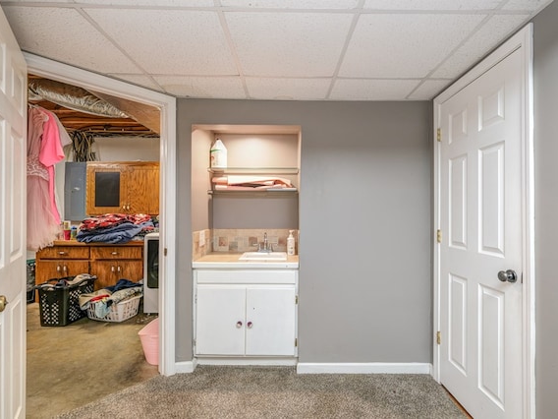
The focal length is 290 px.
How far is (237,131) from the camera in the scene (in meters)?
2.78

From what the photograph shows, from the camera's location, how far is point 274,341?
7.81 feet

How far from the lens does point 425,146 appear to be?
2.31m

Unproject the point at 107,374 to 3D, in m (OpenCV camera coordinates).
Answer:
(-1.35, 1.31, 2.39)

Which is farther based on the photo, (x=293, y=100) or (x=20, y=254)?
(x=293, y=100)

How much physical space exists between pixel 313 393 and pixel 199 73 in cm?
233

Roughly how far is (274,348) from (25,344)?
5.18 feet

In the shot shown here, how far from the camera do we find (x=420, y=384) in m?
2.16

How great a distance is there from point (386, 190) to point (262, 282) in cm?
126

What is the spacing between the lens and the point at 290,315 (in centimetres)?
238

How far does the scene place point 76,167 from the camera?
4325mm

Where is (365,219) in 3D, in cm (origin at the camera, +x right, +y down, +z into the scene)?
(71, 8, 234)

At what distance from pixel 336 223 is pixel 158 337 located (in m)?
1.72

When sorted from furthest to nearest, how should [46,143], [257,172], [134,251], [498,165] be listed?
[134,251] → [257,172] → [46,143] → [498,165]

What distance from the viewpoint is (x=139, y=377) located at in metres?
2.34

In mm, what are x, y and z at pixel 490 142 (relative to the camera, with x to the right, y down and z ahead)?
(1196, -380, 1596)

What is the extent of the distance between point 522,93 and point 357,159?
3.70 ft

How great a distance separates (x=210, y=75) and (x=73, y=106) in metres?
1.25

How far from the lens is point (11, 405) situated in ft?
4.83

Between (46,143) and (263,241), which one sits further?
(263,241)

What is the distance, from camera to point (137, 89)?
216 cm

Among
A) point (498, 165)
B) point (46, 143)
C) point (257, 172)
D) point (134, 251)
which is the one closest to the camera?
point (498, 165)

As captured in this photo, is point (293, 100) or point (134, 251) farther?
point (134, 251)
